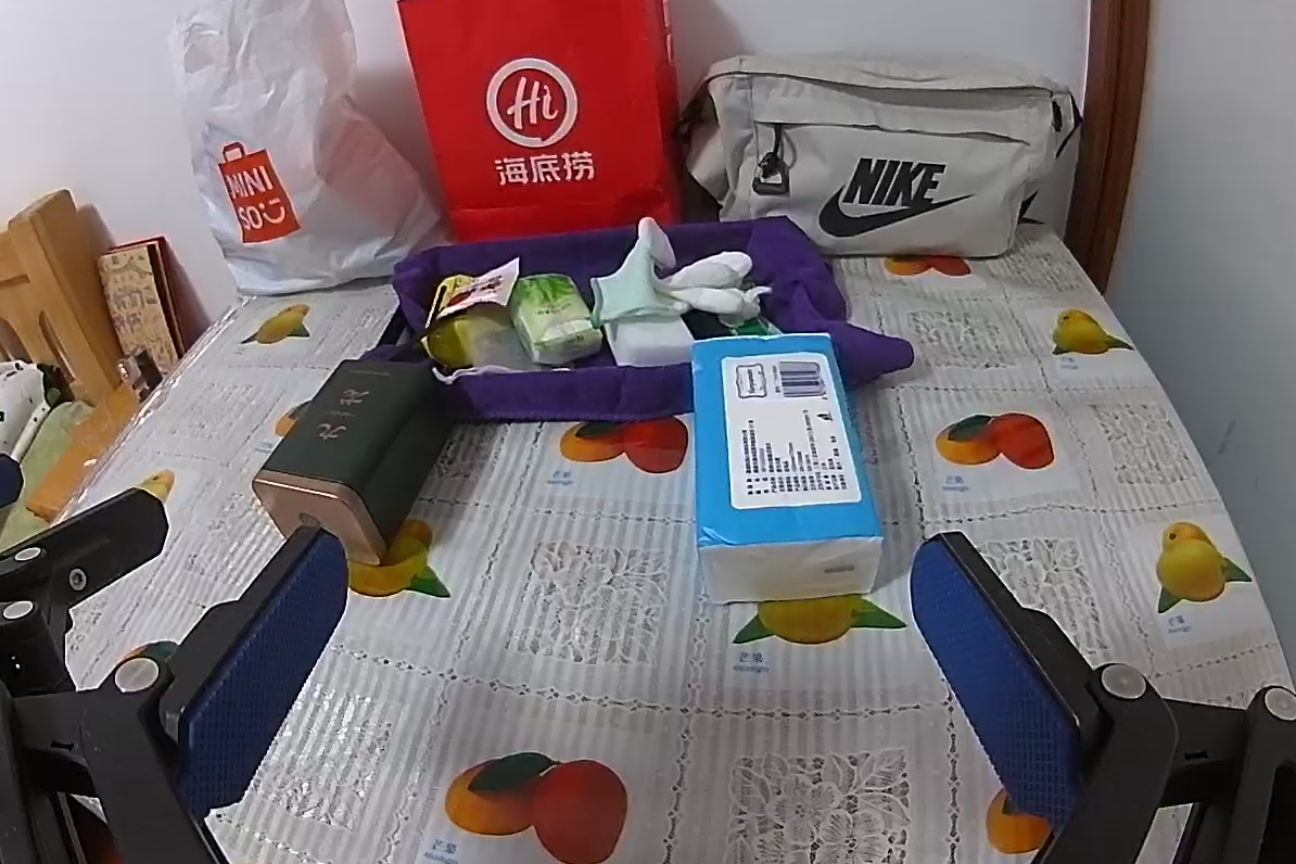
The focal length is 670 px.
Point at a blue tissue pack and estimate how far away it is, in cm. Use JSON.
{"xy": [780, 462], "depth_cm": 32.8}
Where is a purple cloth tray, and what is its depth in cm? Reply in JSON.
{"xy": [574, 397], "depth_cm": 44.2}
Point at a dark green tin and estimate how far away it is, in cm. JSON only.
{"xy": [357, 452], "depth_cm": 36.1}
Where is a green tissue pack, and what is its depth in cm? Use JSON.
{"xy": [553, 321], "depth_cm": 49.6}
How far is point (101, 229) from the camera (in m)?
0.84
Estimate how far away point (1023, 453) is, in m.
0.38
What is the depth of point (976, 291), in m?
0.53
